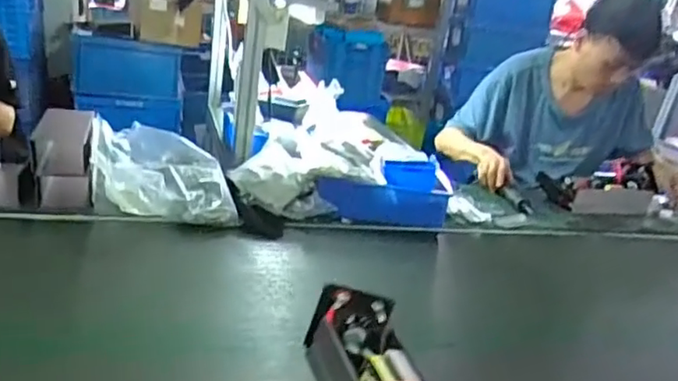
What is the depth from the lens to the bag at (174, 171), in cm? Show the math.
Opposite edges: (90, 162), (226, 181)
True size across the line of sight: about 27.4 cm
Apparent size = sqrt((226 - 90)^2 + (181 - 162)^2) = 137 px
Focal length: about 610 px
Depth = focal length * true size / apparent size = 610 * 27.4 / 137 = 122.0 cm
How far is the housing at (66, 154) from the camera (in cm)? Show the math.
Opposite edges: (61, 108), (59, 212)
True size across the line of sight: about 21.0 cm
Apparent size = sqrt((61 - 59)^2 + (212 - 108)^2) = 104 px
Depth = focal length * true size / apparent size = 610 * 21.0 / 104 = 123.2 cm
